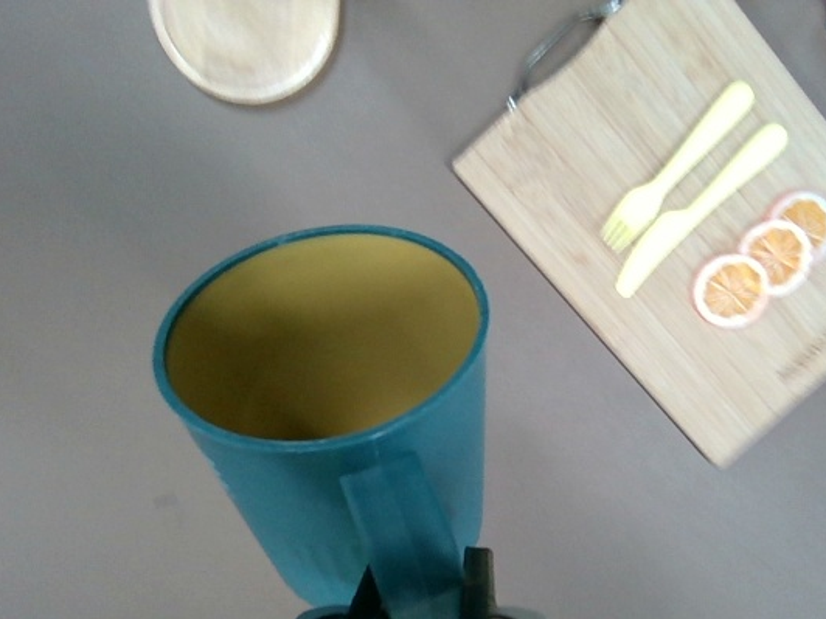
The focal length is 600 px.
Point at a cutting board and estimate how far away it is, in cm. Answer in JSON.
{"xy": [598, 127], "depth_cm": 45.5}
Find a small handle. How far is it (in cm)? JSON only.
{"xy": [547, 47], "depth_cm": 45.7}
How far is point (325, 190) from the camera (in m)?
0.469
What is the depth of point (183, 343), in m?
0.153
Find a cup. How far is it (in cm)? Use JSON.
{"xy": [319, 360], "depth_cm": 19.2}
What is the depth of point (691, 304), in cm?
47.8
